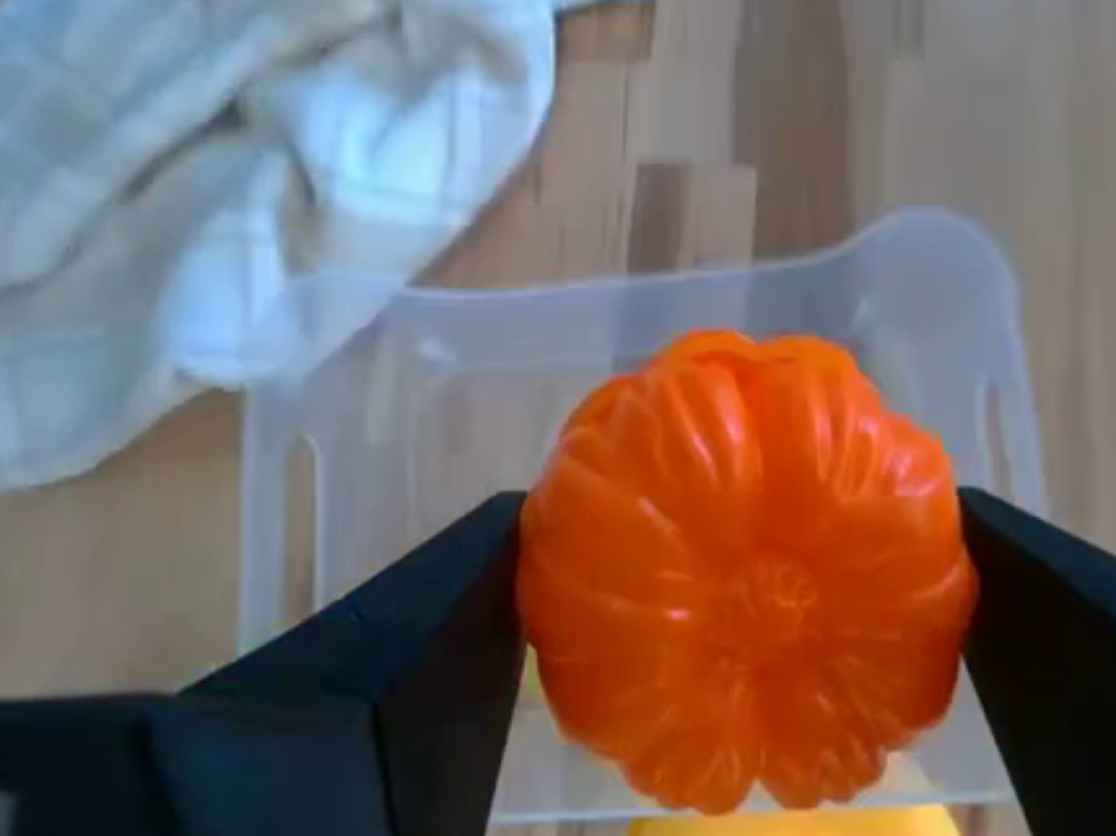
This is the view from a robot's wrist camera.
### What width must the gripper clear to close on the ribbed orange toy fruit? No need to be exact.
0.05 m

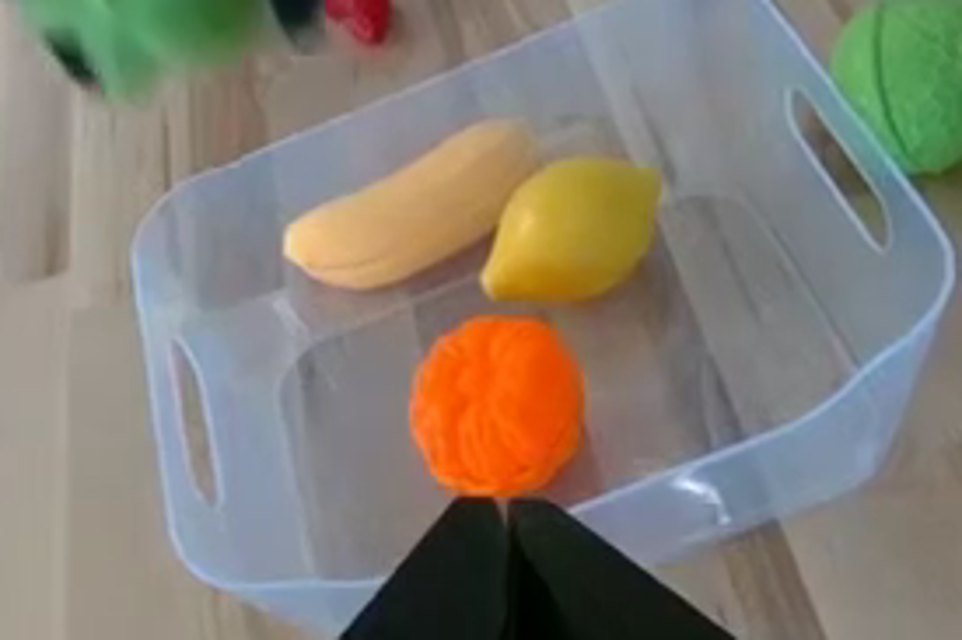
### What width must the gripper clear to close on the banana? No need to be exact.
0.03 m

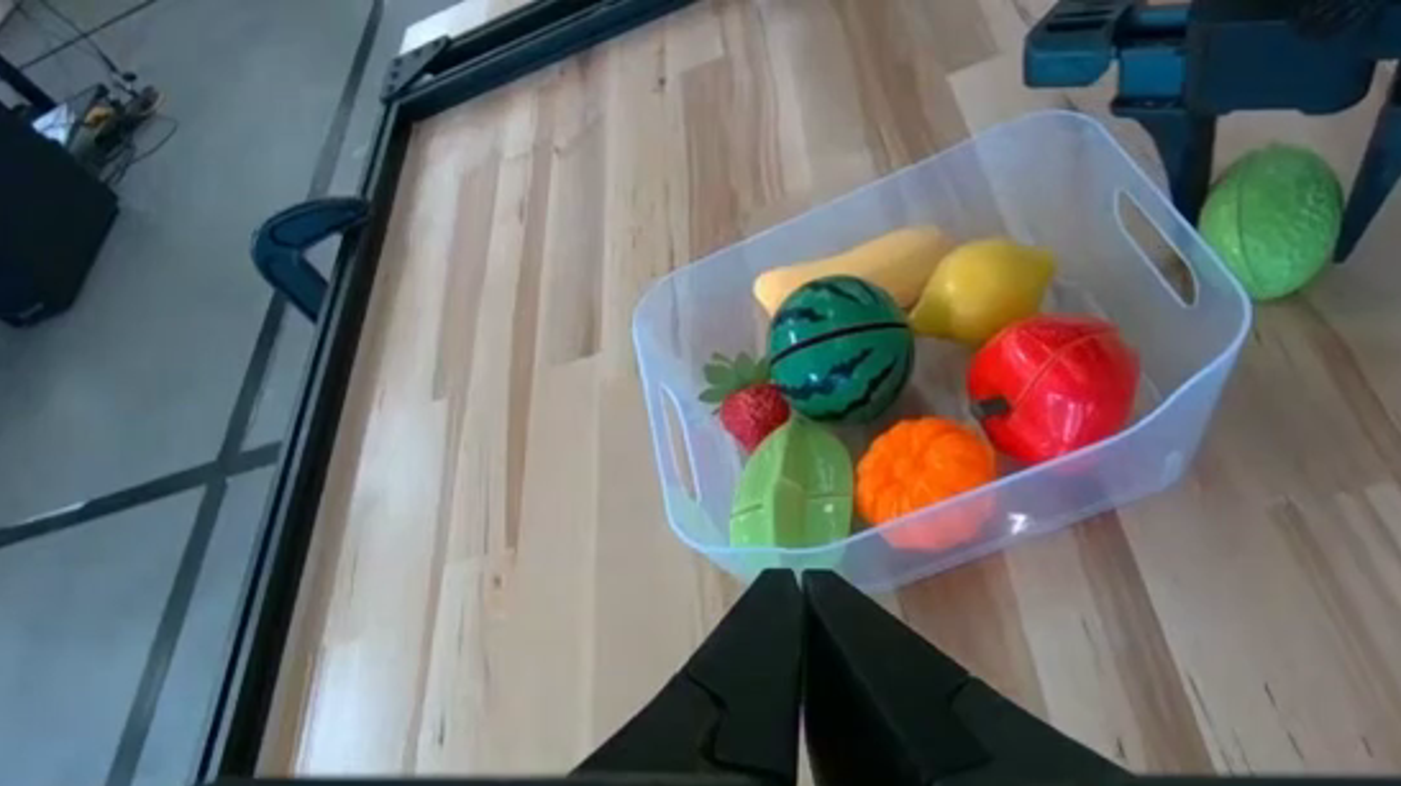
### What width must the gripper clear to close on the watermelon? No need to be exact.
0.06 m

